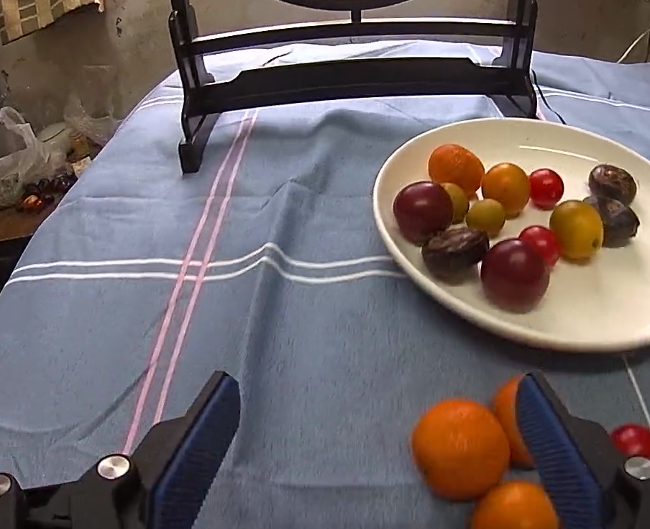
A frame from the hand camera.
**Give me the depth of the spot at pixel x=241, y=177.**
37.6 cm

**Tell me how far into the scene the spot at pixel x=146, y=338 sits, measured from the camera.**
25.8 cm

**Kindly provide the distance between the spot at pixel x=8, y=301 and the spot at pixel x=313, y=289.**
24.5 cm

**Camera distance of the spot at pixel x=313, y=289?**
27.6 cm

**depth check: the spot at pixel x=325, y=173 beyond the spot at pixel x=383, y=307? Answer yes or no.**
yes

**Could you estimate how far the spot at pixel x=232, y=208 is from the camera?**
34.6 cm

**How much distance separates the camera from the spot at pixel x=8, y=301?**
28.3 cm

